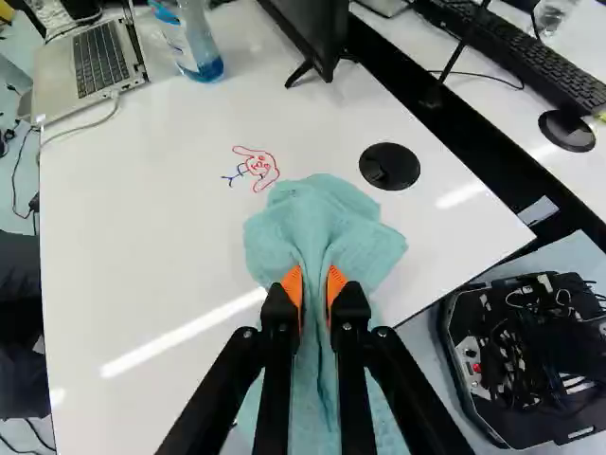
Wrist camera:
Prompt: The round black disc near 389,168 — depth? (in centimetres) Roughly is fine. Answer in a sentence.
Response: The range from the camera to the round black disc near 389,168 is 33 centimetres.

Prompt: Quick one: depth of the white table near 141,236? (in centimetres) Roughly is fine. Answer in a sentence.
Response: In camera coordinates, the white table near 141,236 has a depth of 30 centimetres.

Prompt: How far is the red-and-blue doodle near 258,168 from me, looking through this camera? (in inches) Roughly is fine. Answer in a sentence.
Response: Looking through the camera, the red-and-blue doodle near 258,168 is about 13 inches away.

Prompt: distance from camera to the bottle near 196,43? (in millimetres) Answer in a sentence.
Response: From the viewpoint of this photo, the bottle near 196,43 is 369 millimetres away.

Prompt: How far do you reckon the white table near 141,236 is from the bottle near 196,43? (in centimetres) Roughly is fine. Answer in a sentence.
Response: Going straight from the white table near 141,236 to the bottle near 196,43 covers 33 centimetres.

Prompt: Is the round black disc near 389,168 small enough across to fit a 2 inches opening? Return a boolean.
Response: false

